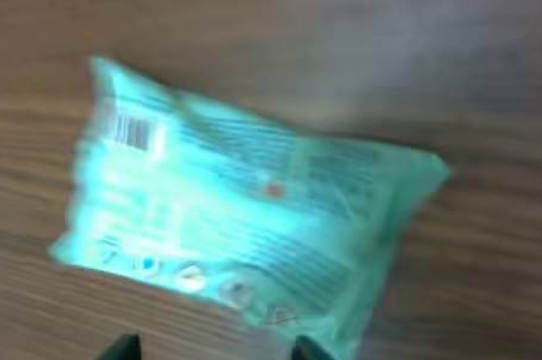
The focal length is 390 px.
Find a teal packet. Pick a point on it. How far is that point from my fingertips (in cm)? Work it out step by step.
Where the fingertips would meet: pixel (214, 357), depth ≈ 9.5 cm
Teal packet: pixel (237, 216), depth ≈ 15.5 cm
Ahead = object depth − fingertip depth = 15.5 − 9.5 = 6.0 cm
Right of the fingertips ≈ 0.9 cm
Down from the fingertips ≈ -3.4 cm
Total distance = √(ahead² + right² + down²) = √(6.0² + 0.9² + (-3.4)²) = 7.0 cm
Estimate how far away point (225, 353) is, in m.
0.175
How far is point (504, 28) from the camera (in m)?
0.116
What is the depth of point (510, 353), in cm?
13.3
